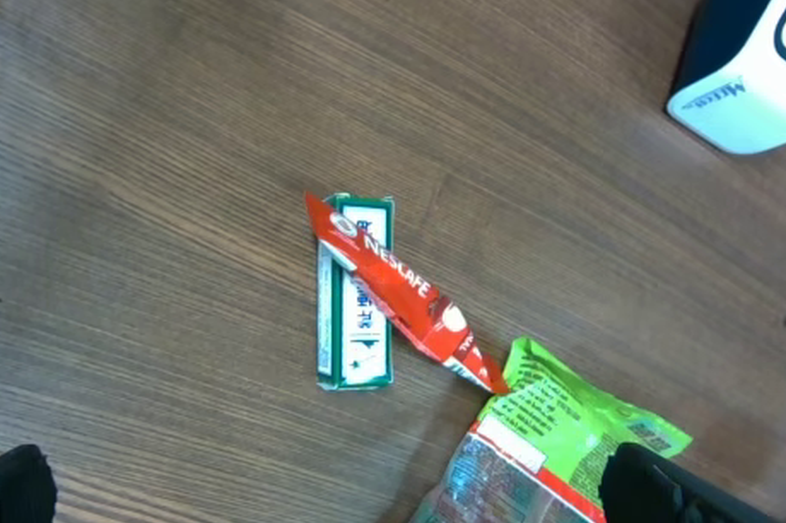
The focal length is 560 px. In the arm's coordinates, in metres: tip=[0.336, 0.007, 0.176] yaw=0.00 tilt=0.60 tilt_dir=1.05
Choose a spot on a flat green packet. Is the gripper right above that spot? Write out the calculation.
Flat green packet: at (356, 318)
Going straight down, the gripper lands at: (204, 366)
Offset right in the picture ≈ 0.069 m
Offset up in the picture ≈ 0.024 m
Picture right, in the arm's axes = (cos(yaw), sin(yaw)) = (cos(0.00), sin(0.00)) = (1.000, 0.000)
Picture up, in the arm's axes = (-sin(yaw), cos(yaw)) = (0.000, 1.000)
Move = offset right × picture right + offset up × picture up = 0.069 × (1.000, 0.000) + 0.024 × (0.000, 1.000) = (0.069, 0.024) m
Target = tip + move = (0.336, 0.007) + (0.069, 0.024) = (0.405, 0.031) m
Length of the move = √(0.069² + 0.024²) = 0.073 m
Lined up (within 0.02 m)? 0.073 ≥ 0.02, so no
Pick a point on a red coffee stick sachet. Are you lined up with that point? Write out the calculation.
Red coffee stick sachet: at (400, 294)
Going straight down, the gripper lands at: (204, 366)
Offset right in the picture ≈ 0.092 m
Offset up in the picture ≈ 0.036 m
Picture right, in the arm's axes = (cos(yaw), sin(yaw)) = (cos(0.00), sin(0.00)) = (1.000, 0.000)
Picture up, in the arm's axes = (-sin(yaw), cos(yaw)) = (0.000, 1.000)
Move = offset right × picture right + offset up × picture up = 0.092 × (1.000, 0.000) + 0.036 × (0.000, 1.000) = (0.092, 0.036) m
Target = tip + move = (0.336, 0.007) + (0.092, 0.036) = (0.428, 0.043) m
Length of the move = √(0.092² + 0.036²) = 0.099 m
Lined up (within 0.02 m)? 0.099 ≥ 0.02, so no
